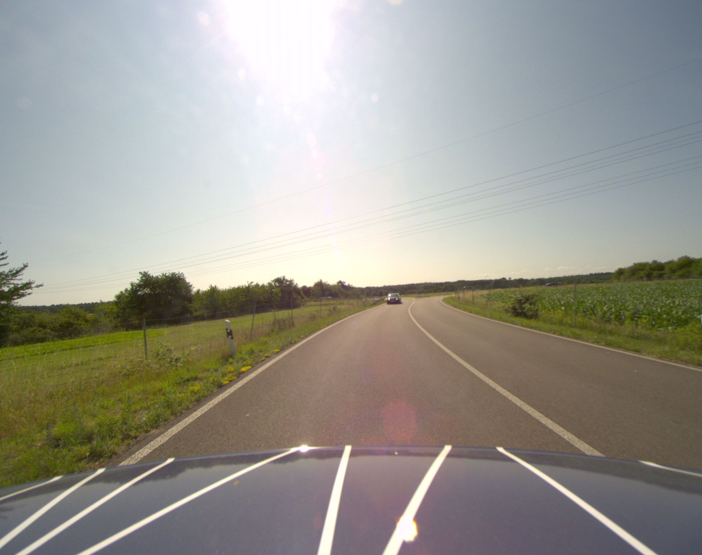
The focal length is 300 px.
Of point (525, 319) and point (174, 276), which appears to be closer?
point (525, 319)

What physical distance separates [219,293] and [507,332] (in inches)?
1797

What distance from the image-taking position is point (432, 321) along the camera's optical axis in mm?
16214

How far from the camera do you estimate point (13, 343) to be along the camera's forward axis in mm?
22245

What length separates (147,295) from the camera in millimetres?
37358

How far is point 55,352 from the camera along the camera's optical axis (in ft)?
58.1

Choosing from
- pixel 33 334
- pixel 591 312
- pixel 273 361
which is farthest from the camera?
pixel 33 334

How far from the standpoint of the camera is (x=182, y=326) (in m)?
34.1

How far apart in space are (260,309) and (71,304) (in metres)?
29.6

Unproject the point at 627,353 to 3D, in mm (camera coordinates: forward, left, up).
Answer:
(7469, -7045, -1947)

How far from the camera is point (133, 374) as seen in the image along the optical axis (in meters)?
6.38

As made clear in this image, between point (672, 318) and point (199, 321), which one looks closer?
point (672, 318)

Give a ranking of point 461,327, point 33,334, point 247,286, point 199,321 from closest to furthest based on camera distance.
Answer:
point 461,327 → point 33,334 → point 199,321 → point 247,286

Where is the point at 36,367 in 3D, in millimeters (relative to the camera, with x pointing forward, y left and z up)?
(13897, 15264, -4375)

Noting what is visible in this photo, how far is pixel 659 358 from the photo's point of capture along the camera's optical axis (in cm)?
691

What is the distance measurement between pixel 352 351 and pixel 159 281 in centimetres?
3883

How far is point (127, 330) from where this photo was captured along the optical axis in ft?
105

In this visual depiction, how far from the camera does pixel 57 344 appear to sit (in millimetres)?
20623

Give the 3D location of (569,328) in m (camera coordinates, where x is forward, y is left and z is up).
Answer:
(11.61, -8.59, -2.01)

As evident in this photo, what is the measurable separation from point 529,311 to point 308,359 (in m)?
12.4

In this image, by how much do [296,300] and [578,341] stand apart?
6450cm

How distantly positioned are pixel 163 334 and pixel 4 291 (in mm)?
12275

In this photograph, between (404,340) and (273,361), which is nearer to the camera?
(273,361)
